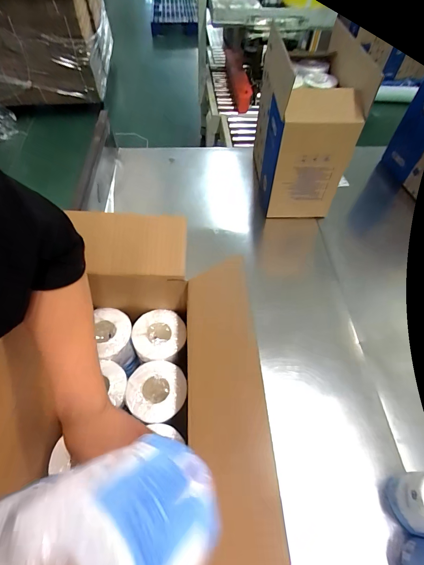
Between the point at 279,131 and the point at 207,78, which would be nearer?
the point at 279,131

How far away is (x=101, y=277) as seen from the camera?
1.653ft

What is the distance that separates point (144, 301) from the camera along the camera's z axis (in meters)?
0.538

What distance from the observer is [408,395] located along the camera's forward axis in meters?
0.673

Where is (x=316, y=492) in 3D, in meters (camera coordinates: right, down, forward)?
(0.230, 0.465, 0.649)

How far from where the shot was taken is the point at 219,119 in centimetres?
191.0

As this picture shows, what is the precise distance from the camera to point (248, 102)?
2162 millimetres

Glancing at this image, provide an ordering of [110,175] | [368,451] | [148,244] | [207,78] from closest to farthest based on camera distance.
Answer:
[148,244]
[368,451]
[110,175]
[207,78]

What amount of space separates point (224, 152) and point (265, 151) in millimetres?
283

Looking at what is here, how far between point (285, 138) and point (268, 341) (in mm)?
553

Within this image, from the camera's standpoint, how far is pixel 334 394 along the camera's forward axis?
2.319ft

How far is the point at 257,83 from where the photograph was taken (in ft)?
7.417

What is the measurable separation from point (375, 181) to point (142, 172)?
1.020 meters

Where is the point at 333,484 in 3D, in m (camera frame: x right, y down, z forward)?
(0.268, 0.446, 0.648)

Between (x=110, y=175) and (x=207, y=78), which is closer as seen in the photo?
(x=110, y=175)

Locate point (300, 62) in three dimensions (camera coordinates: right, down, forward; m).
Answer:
(0.301, -0.751, 1.003)

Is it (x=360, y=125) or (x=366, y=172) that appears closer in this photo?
(x=360, y=125)

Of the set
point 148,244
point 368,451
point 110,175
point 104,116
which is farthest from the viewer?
point 110,175

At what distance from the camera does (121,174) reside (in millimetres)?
1224

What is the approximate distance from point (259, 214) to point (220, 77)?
6.172 ft

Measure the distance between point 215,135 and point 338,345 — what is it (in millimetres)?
1911

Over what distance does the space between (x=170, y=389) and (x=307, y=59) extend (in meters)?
1.129

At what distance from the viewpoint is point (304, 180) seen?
90.9 centimetres
